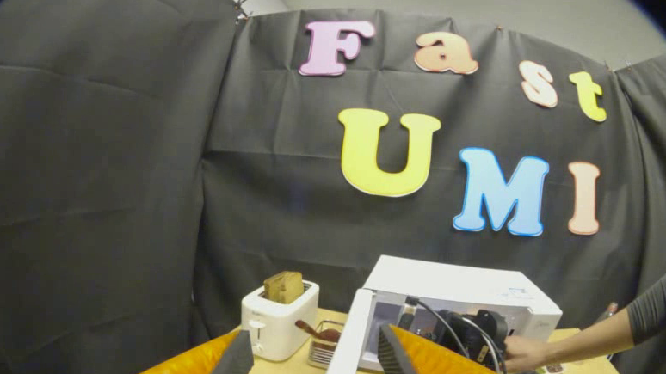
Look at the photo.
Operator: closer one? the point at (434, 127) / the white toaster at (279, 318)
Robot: the white toaster at (279, 318)
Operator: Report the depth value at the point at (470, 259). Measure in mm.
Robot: about 863mm
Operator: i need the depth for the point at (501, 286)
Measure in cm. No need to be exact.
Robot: about 52cm
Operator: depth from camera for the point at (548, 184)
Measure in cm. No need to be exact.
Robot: about 82cm
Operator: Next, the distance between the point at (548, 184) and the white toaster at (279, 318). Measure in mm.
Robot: about 1046mm
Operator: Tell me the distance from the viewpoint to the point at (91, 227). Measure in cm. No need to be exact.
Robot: about 53cm
